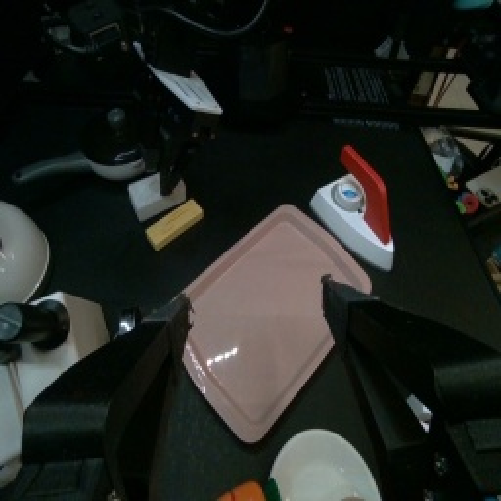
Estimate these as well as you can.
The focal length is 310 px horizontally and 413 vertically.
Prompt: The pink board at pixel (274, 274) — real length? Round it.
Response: approx. 22 centimeters

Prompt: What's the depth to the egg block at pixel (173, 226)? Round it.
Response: approx. 42 centimeters

